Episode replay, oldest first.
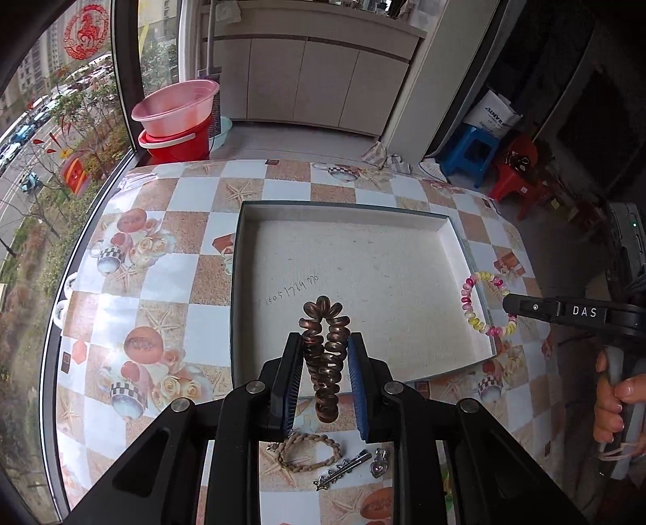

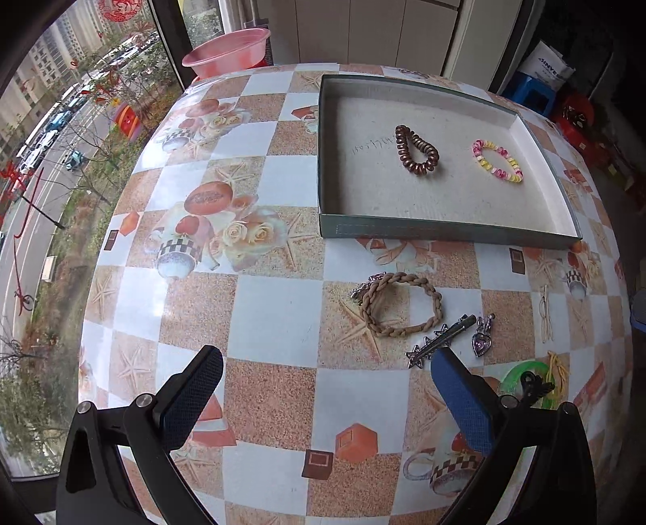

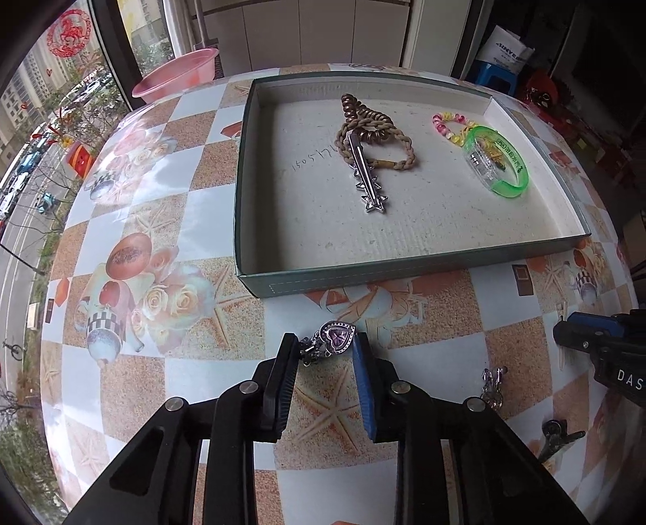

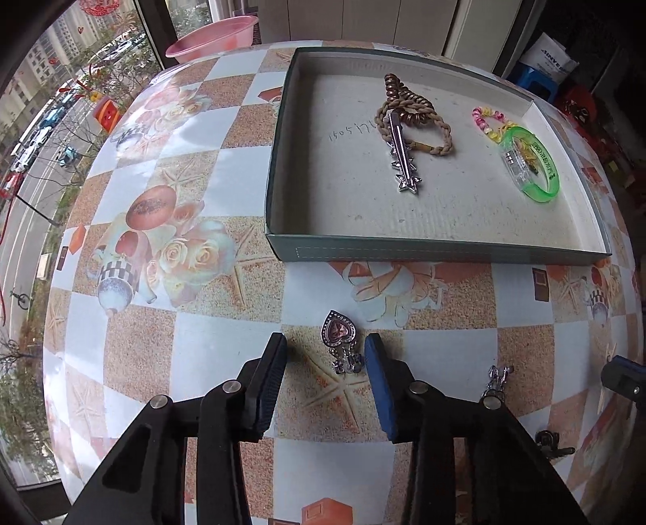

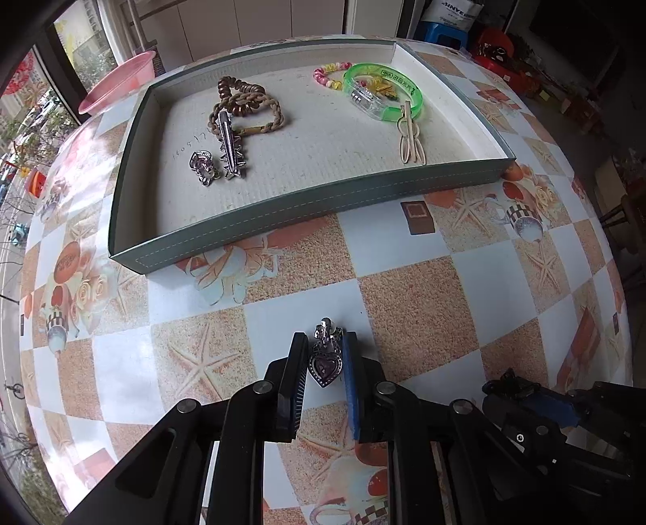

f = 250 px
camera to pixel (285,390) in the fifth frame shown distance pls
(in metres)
0.080 m

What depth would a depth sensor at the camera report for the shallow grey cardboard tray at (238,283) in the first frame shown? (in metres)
0.244 m

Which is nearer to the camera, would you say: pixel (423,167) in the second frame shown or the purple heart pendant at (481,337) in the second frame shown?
the purple heart pendant at (481,337) in the second frame shown

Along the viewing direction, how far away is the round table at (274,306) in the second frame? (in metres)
0.180 m

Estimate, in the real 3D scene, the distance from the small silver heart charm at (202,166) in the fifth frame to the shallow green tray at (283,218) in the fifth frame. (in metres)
0.080 m

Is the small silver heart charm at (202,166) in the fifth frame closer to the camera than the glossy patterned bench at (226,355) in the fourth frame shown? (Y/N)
N

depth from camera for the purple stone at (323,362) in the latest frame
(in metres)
0.122 m

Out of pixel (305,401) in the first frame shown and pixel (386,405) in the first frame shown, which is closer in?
pixel (386,405) in the first frame shown

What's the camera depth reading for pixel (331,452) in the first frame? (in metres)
0.197 m

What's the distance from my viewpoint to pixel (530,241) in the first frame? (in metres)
1.440 m

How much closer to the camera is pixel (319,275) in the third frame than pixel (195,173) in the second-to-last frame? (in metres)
0.046 m

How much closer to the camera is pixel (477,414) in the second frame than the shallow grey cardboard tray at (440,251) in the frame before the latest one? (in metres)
0.057 m

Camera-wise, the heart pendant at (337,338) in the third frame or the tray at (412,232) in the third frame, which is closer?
the heart pendant

